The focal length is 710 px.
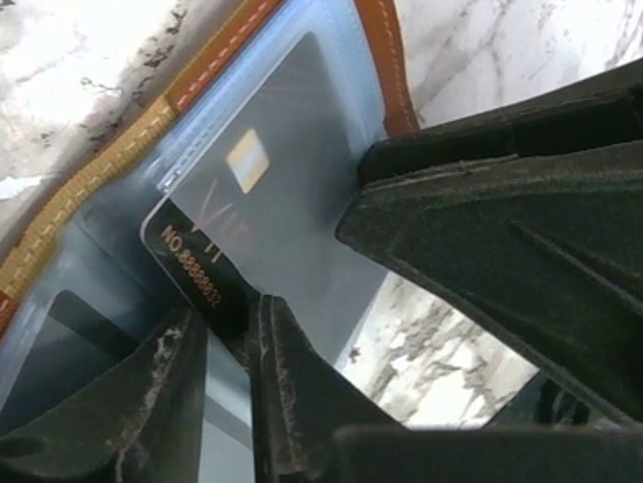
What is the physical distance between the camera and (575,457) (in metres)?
0.035

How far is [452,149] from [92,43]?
0.086 metres

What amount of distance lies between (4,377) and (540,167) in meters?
0.105

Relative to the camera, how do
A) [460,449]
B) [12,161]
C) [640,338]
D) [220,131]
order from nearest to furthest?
[460,449] → [12,161] → [220,131] → [640,338]

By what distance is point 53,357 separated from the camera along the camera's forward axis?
0.120 m

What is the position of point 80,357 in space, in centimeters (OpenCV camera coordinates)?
(-4.4, 2.1, 12.6)

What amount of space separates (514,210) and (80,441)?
10.0 centimetres

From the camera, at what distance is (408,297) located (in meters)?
0.232

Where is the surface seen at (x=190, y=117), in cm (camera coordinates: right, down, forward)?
(-2.4, -2.2, 12.5)

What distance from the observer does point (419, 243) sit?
0.154 m

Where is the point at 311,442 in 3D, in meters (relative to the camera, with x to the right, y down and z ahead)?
(-0.001, 0.021, 0.075)

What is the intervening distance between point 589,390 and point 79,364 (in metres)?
0.104

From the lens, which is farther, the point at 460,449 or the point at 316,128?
the point at 316,128

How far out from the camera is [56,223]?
0.381 ft

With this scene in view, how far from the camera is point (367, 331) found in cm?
21.9

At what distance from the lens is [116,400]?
0.286ft

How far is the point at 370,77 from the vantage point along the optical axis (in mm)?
166

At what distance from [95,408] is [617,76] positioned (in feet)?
0.435

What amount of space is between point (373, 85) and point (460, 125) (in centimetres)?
2.2

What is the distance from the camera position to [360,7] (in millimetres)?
156

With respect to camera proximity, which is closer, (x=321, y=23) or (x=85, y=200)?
(x=85, y=200)

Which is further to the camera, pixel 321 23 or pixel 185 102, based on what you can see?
pixel 321 23

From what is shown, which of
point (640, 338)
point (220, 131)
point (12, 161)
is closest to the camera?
point (12, 161)
